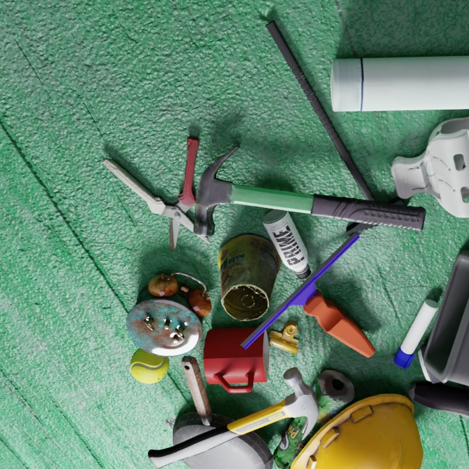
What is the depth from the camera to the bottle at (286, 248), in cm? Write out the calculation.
Edges: (271, 209), (305, 278)
Physical size parallel to the image plane ≈ 11.5 cm
Size in the image = √((305 − 271)² + (278 − 209)²) = 77 px
Focal length ≈ 620 px
Distance = focal length × physical size ÷ size in the image = 620 × 11.5 ÷ 77 = 92.6 cm
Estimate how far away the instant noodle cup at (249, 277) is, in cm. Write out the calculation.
Edges: (248, 234), (248, 321)
Physical size parallel to the image plane ≈ 13.0 cm
Size in the image = 321 − 234 = 87 px
Distance = focal length × physical size ÷ size in the image = 620 × 13.0 ÷ 87 = 92.6 cm
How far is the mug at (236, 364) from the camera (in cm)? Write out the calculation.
Edges: (203, 359), (269, 359)
Physical size parallel to the image plane ≈ 10.8 cm
Size in the image = 269 − 203 = 66 px
Distance = focal length × physical size ÷ size in the image = 620 × 10.8 ÷ 66 = 101.5 cm
